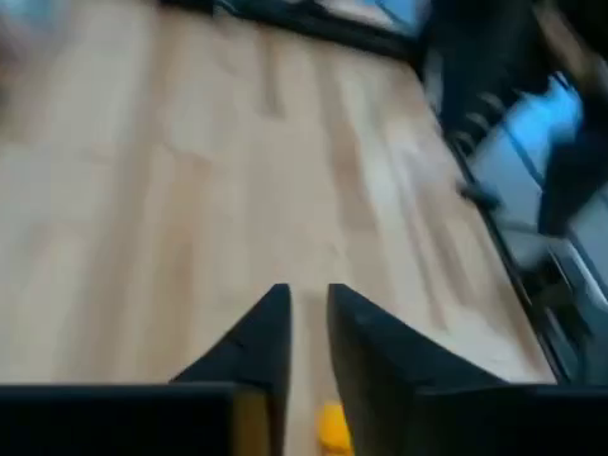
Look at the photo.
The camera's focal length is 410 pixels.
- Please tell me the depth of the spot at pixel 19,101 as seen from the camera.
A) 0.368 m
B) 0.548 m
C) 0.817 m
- A
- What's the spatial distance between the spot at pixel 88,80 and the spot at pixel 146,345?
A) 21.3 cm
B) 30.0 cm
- B
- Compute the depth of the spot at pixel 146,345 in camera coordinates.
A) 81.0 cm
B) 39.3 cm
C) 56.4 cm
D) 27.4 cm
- D
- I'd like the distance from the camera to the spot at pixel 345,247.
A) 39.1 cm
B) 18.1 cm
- A
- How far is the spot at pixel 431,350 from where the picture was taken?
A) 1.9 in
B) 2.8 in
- B
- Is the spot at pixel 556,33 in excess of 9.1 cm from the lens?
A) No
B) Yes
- B
